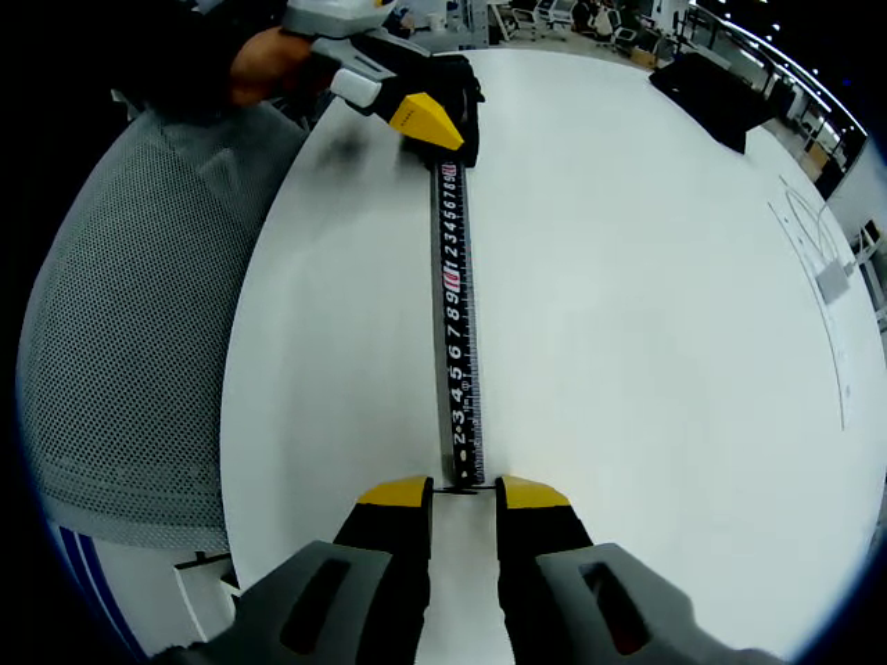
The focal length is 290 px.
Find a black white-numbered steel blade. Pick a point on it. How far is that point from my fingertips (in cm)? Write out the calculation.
Where the fingertips would meet: pixel (463, 474), depth ≈ 12.5 cm
Black white-numbered steel blade: pixel (451, 248), depth ≈ 16.6 cm
Forward = object depth - fingertip depth = 16.6 - 12.5 = 4.1 cm
Right of the fingertips ≈ -0.6 cm
Down from the fingertips ≈ -11.5 cm
Total distance = √(forward² + right² + down²) = √(4.1² + (-0.6)² + (-11.5)²) = 12.2 cm
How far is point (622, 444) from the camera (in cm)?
12.4
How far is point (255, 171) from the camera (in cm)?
21.2
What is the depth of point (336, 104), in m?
0.292
